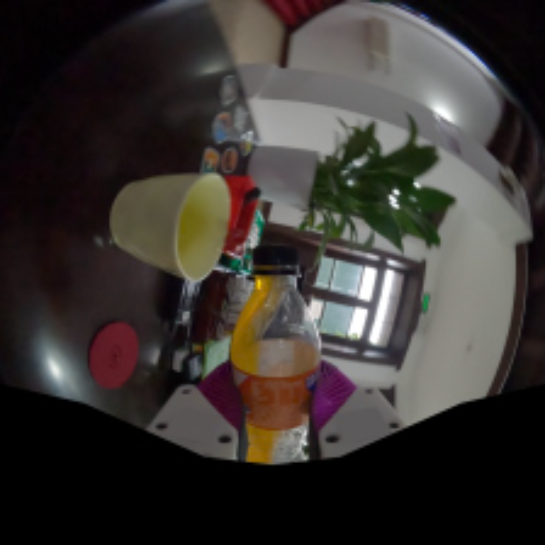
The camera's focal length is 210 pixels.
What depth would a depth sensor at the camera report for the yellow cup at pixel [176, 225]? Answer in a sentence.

Measured from the camera, the yellow cup at pixel [176, 225] is 12.6 cm away.

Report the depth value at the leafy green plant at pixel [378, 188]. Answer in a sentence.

Measured from the camera, the leafy green plant at pixel [378, 188] is 37.3 cm away.

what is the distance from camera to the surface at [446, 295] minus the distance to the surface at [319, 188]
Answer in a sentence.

Depth-wise, the surface at [446, 295] exceeds the surface at [319, 188] by 201.5 cm.

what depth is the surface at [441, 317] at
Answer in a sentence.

Measured from the camera, the surface at [441, 317] is 250.1 cm away.

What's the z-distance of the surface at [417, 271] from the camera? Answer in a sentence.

The camera is separated from the surface at [417, 271] by 303.5 cm.

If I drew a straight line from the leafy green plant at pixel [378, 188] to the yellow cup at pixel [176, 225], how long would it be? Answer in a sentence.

A string stretched from the leafy green plant at pixel [378, 188] to the yellow cup at pixel [176, 225] would measure 39.6 cm.

